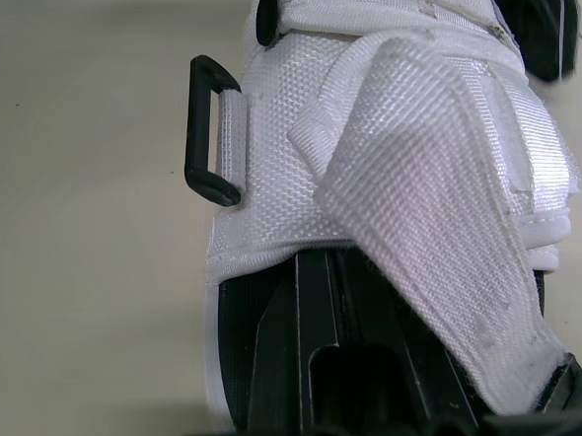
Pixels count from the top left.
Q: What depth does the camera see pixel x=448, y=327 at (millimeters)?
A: around 61 millimeters
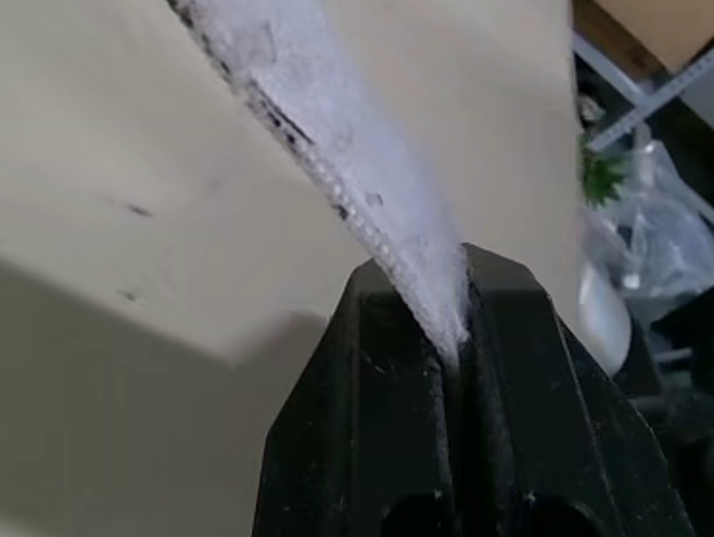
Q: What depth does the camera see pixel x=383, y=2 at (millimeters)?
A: around 167 millimeters
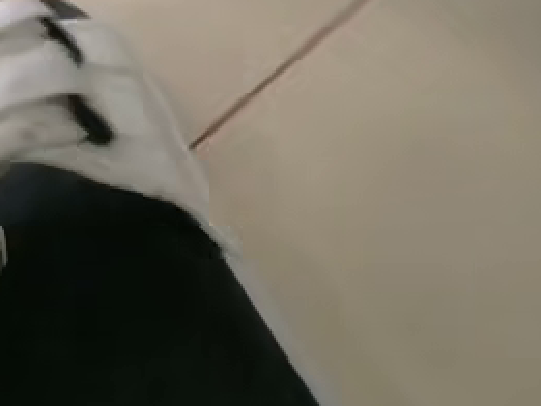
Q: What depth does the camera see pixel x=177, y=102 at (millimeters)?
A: around 262 millimeters
